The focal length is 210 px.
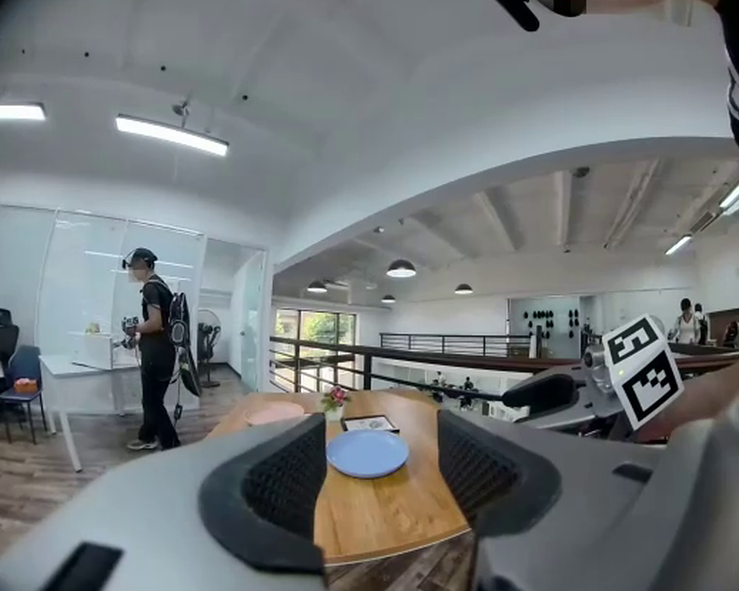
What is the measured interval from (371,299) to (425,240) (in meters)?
2.598

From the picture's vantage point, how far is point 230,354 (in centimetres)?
480.7

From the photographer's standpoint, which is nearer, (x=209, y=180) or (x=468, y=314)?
(x=209, y=180)

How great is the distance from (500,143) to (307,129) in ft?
7.956

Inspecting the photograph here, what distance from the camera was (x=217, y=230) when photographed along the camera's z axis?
2687 mm

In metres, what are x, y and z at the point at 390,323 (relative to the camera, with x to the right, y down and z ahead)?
(0.775, 1.046, 7.982)

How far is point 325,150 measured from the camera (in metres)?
2.747

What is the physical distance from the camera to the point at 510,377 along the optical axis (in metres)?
5.200

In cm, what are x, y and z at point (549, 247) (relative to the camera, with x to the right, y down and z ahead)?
(542.3, -155.2, 526.1)

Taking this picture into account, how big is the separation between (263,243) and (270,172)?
1.124 meters

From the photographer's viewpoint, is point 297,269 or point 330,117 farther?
point 297,269

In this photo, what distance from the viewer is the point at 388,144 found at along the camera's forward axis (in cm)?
187.3

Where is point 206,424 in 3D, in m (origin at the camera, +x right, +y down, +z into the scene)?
(-1.870, 1.414, 1.863)

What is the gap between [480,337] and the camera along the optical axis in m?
6.355

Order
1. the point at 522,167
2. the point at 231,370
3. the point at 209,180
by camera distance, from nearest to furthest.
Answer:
the point at 522,167 < the point at 209,180 < the point at 231,370

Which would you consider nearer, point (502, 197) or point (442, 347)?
point (502, 197)

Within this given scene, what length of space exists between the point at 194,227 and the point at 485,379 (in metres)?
7.515

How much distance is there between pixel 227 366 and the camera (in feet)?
16.046

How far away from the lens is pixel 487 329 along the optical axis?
6.288 metres

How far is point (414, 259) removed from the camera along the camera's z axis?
20.922ft

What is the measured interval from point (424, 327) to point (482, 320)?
2.007 meters

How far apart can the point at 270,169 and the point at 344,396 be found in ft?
11.343

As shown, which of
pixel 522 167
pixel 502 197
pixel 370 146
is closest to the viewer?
pixel 522 167
